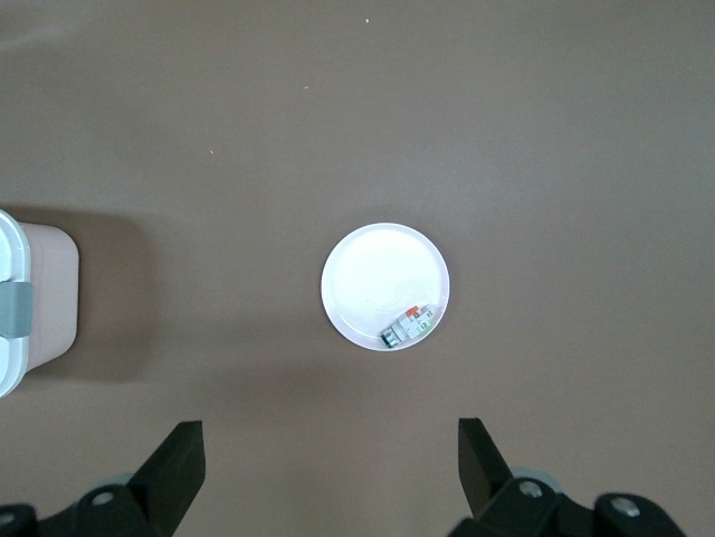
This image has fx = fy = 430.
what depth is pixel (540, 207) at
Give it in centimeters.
62.8 centimeters

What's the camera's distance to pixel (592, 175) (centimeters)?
62.4 centimeters

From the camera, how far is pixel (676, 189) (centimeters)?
62.2 centimeters

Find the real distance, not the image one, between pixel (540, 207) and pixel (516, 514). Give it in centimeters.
59.8 centimeters

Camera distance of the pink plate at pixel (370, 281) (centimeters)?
63.6 centimeters

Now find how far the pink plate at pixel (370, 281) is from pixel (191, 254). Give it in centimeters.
27.0 centimeters

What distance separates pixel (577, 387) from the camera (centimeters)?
64.1 centimeters

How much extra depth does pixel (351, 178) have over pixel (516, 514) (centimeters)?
53.8 centimeters

